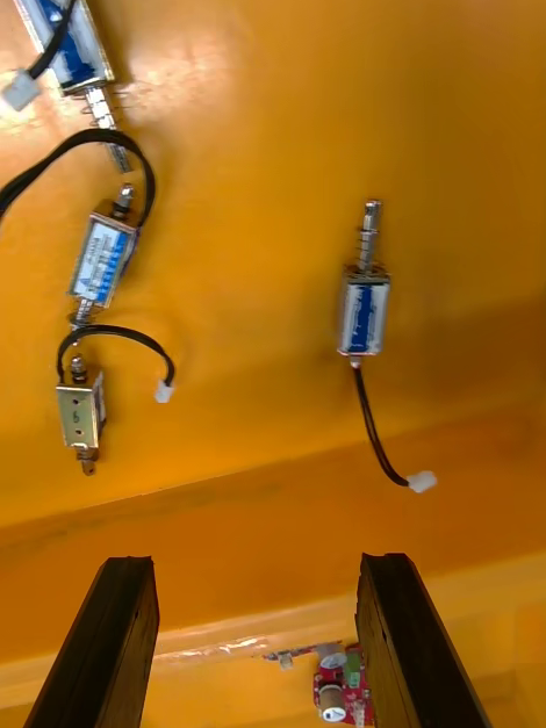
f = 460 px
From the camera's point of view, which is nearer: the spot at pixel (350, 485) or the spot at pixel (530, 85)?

spot at pixel (530, 85)

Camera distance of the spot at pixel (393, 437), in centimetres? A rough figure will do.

21

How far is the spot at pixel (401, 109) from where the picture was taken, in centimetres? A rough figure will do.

14

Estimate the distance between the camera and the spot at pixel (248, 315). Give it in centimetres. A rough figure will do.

17

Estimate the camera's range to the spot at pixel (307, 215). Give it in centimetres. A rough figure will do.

15

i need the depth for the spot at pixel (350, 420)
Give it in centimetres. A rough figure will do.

20

